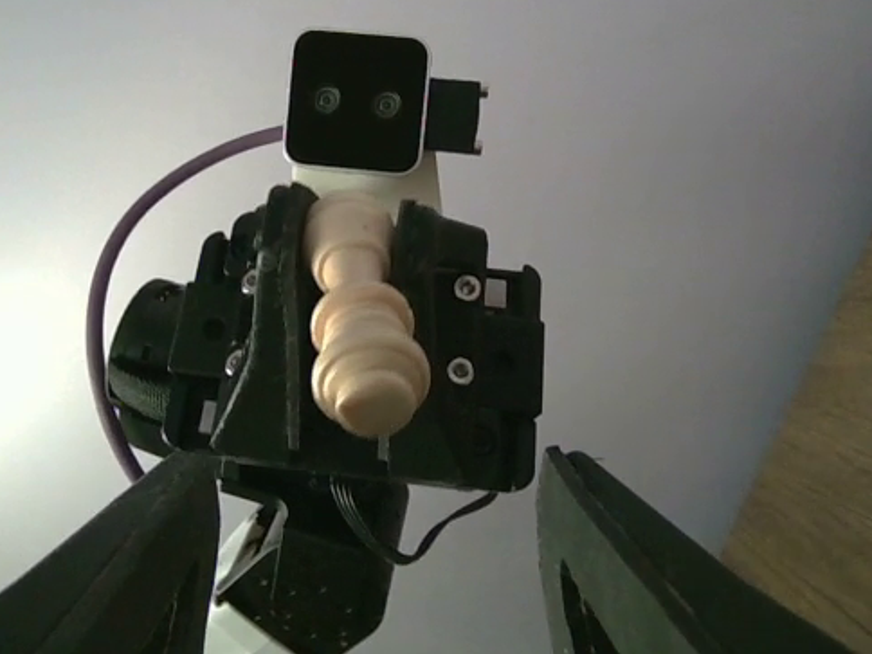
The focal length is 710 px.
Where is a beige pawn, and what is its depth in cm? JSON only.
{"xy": [372, 370], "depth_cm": 9.6}
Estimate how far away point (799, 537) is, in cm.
52.0
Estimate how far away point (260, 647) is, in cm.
31.0
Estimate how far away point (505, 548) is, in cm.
68.2
